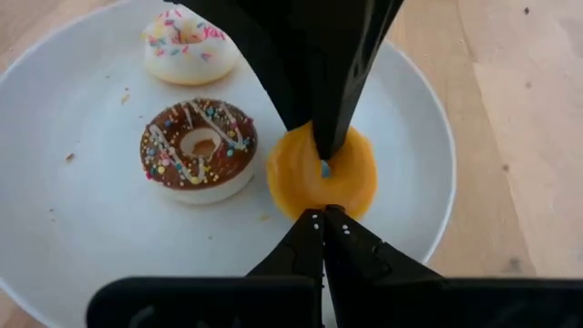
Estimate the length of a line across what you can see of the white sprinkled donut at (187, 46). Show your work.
True size ≈ 4.6 cm
Opposite edges: (147, 27), (223, 75)
Size in the image = √((223 - 147)² + (75 - 27)²) = 90 px
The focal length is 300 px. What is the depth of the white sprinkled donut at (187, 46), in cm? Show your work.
Distance from the camera = focal length × true size / size in the image = 300 × 4.6 / 90 = 15.3 cm
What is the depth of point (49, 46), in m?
0.137
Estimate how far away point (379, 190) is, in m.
0.132
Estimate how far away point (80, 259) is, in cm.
10.1
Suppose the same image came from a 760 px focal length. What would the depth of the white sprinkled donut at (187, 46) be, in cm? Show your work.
Distance from the camera = focal length × true size / size in the image = 760 × 4.6 / 90 = 38.8 cm
